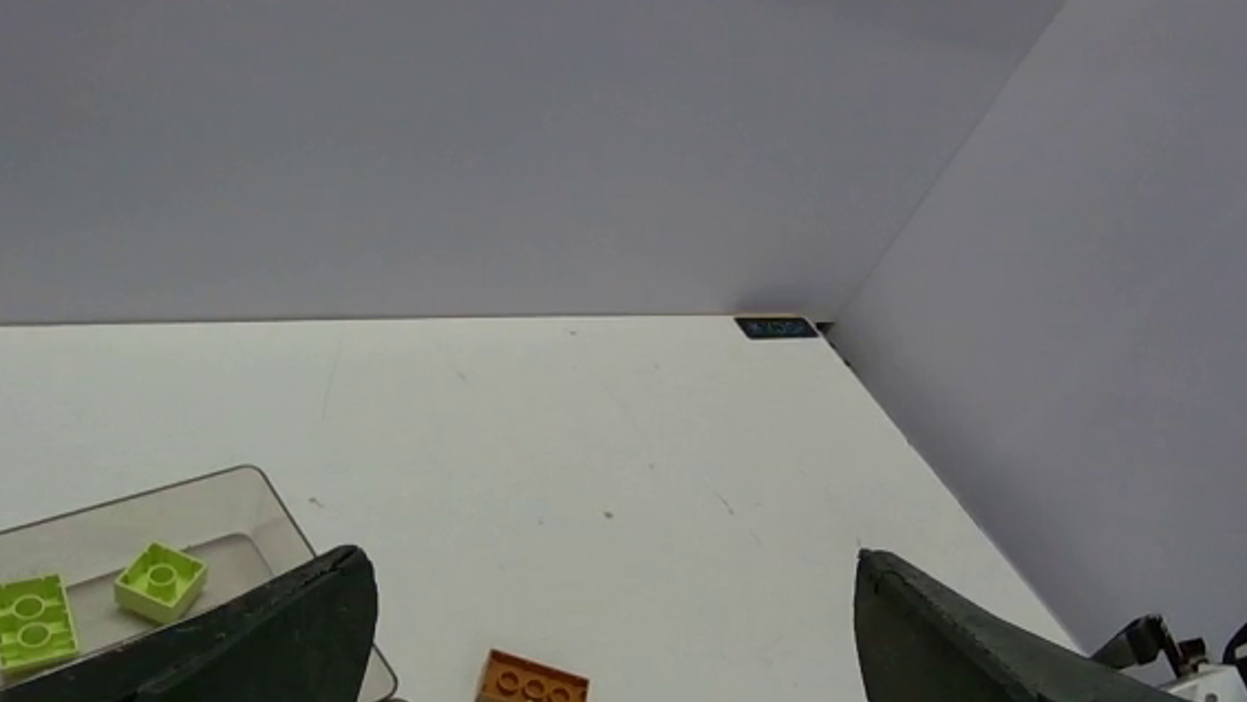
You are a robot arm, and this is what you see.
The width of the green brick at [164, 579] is 3.7cm.
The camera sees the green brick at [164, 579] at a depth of 45.8cm.
